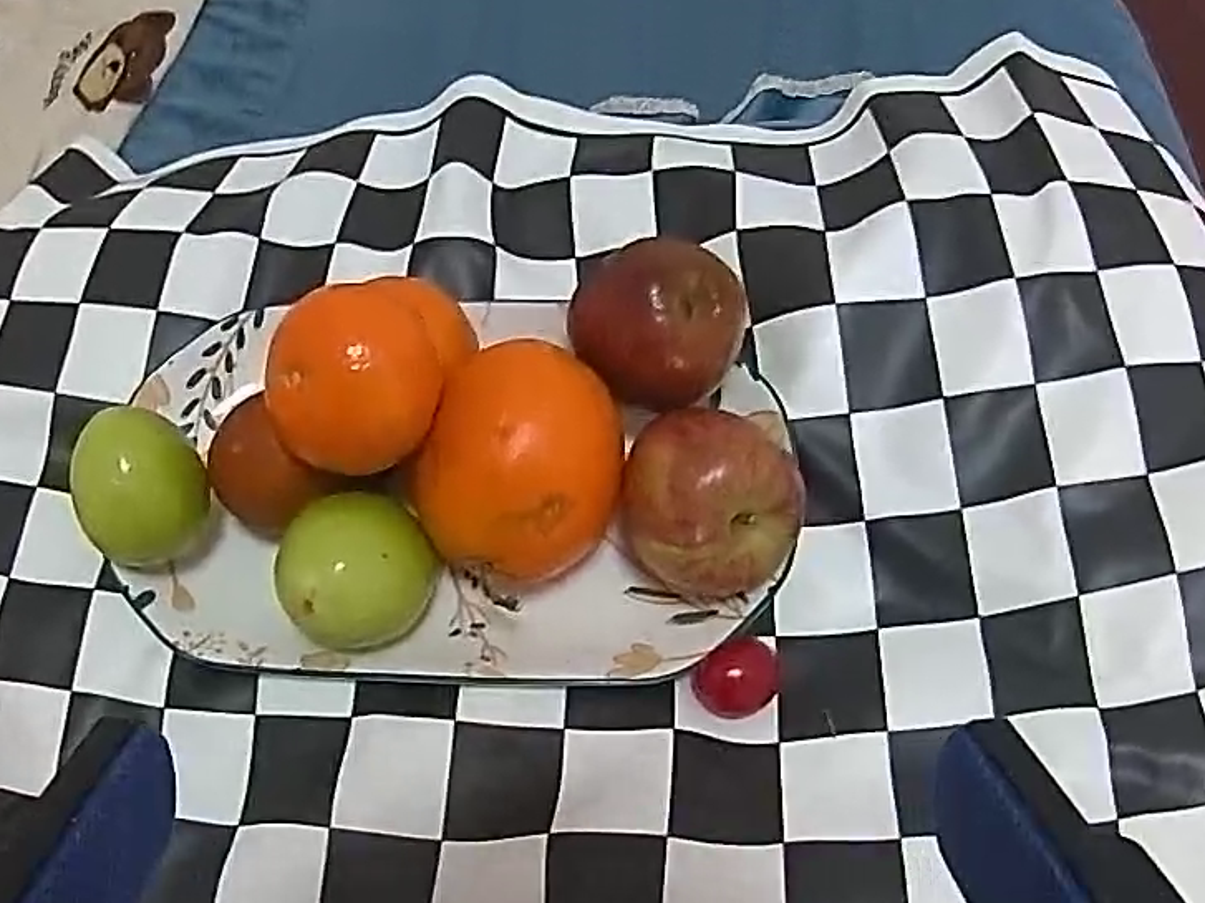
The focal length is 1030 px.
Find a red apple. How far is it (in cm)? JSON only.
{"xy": [708, 482], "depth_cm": 34.0}
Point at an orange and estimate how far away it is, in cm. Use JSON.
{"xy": [516, 482], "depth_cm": 33.9}
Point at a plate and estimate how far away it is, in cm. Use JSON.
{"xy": [607, 618], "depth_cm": 38.4}
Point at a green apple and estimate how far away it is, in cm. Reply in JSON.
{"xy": [138, 482], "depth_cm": 35.4}
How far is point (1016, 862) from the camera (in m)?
0.091
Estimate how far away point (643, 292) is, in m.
0.363
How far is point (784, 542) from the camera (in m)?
0.353
